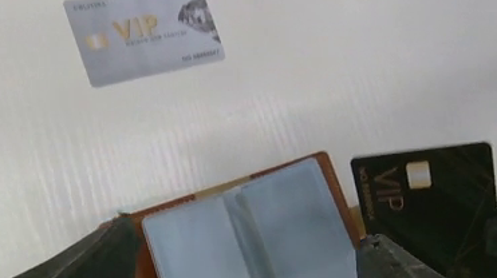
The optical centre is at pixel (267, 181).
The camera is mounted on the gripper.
Could you estimate how far the black card is from the gripper's fingertips in each direction? Please give signed x, y, z in m, where the axes are x right, y down, z forward. (0.070, -0.011, 0.056)
